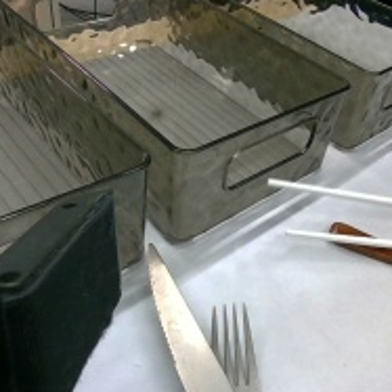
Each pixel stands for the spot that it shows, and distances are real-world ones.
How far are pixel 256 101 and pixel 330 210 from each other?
0.424 feet

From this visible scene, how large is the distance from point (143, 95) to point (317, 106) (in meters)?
0.178

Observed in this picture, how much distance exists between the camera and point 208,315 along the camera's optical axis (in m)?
0.259

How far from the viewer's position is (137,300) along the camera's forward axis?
10.39 inches

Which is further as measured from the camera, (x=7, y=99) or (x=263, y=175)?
(x=7, y=99)

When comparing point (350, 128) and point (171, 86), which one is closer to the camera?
point (350, 128)

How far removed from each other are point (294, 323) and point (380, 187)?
154 mm

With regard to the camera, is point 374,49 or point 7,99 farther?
point 374,49

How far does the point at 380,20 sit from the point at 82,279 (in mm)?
479

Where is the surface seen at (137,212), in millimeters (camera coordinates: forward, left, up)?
(251, 30, -9)

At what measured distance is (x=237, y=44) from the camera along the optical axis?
0.395 metres

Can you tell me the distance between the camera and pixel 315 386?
0.231m

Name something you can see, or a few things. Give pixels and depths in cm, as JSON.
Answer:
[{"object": "knife", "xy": [183, 340], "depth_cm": 22.8}]

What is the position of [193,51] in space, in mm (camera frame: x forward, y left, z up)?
(454, 1, 145)

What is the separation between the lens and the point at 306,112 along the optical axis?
29.1cm

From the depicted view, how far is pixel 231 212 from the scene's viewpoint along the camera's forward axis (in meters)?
0.309

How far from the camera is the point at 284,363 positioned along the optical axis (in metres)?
0.240

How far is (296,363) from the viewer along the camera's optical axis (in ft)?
0.788
